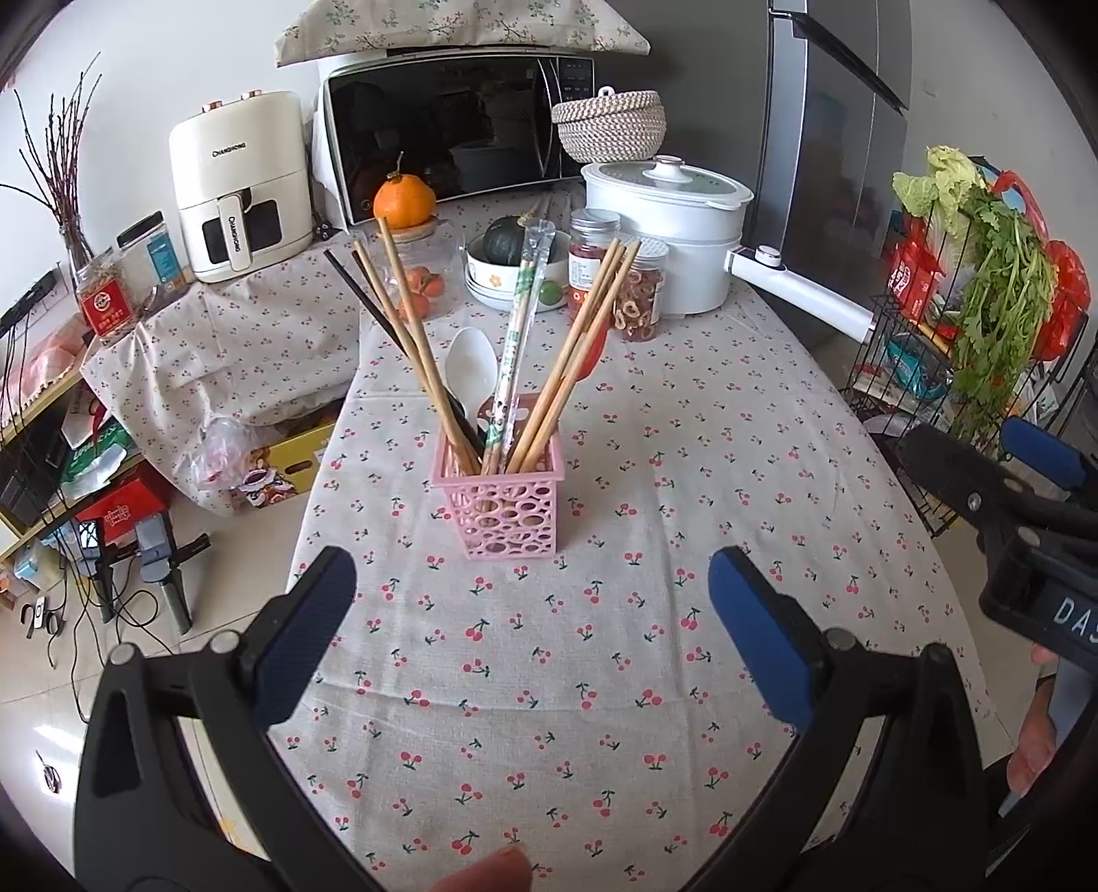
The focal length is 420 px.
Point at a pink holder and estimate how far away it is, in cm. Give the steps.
Position in the image: (501, 515)
Edges: (446, 495), (557, 495)
Size in the image = 557 - 446 = 111 px
True size ≈ 6.8 cm
Distance = focal length * true size / size in the image = 420 * 6.8 / 111 = 25.7 cm
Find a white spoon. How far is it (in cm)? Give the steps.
Position in the image: (471, 366)
Edges: (470, 326), (470, 420)
Size in the image = 420 - 326 = 94 px
True size ≈ 6.3 cm
Distance = focal length * true size / size in the image = 420 * 6.3 / 94 = 28.1 cm
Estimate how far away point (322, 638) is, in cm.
8.2
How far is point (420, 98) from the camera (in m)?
0.453
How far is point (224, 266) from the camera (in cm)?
49.2
